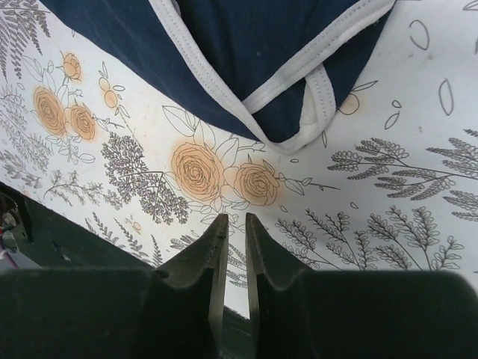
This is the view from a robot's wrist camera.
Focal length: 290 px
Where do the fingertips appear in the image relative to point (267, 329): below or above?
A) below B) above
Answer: B) above
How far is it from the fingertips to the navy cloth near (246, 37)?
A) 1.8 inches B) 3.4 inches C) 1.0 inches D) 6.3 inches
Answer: B) 3.4 inches
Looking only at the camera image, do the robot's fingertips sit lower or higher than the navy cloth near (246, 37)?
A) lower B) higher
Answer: A) lower
